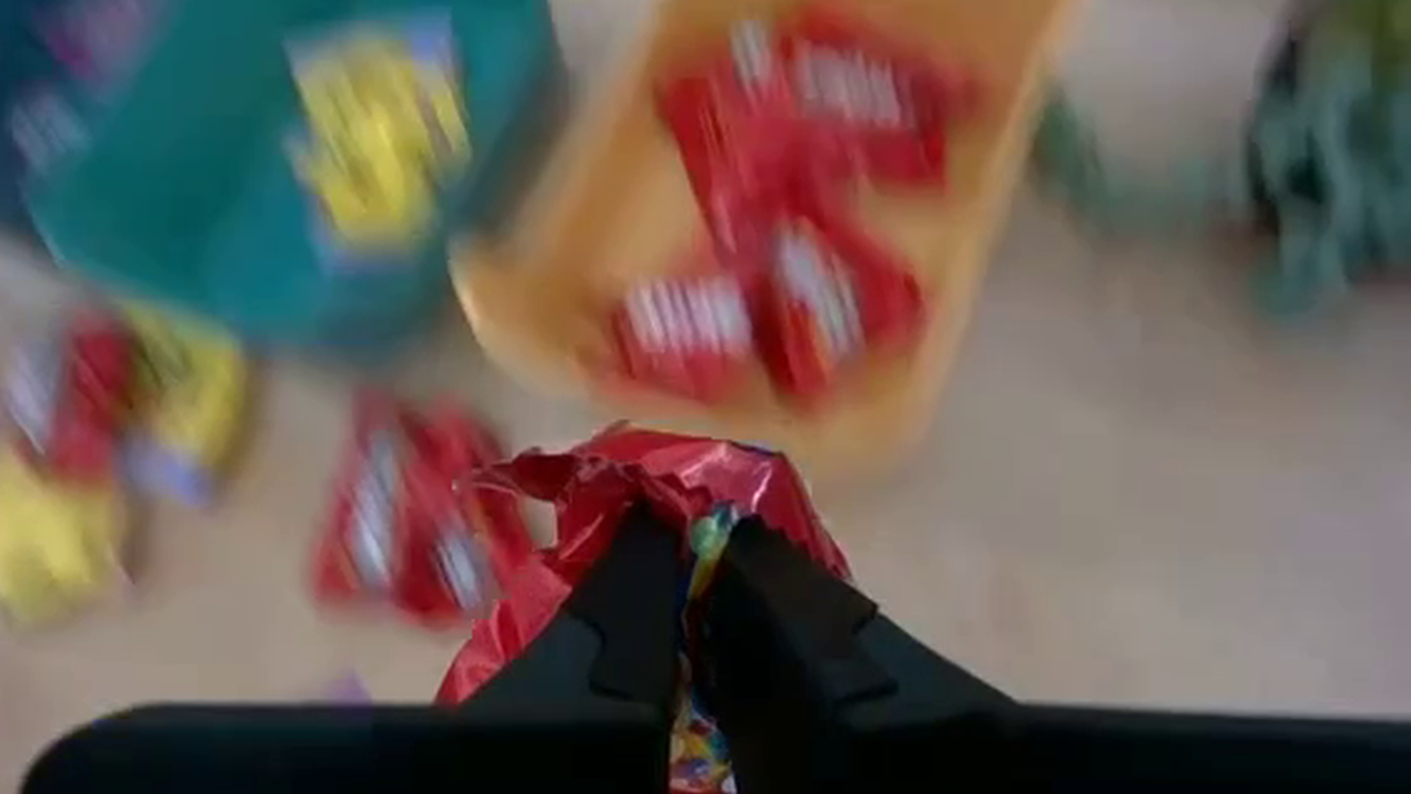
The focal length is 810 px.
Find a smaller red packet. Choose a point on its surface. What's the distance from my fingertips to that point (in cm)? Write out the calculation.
Where the fingertips would meet: pixel (688, 533), depth ≈ 10.9 cm
Smaller red packet: pixel (680, 318), depth ≈ 28.1 cm
Forward = object depth − fingertip depth = 28.1 − 10.9 = 17.2 cm
Right of the fingertips ≈ 1.4 cm
Down from the fingertips ≈ -4.5 cm
Straight-line distance = √(forward² + right² + down²) = √(17.2² + 1.4² + (-4.5)²) = 17.8 cm
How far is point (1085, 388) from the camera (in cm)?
27.4
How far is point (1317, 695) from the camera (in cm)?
23.5
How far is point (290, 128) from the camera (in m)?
0.37
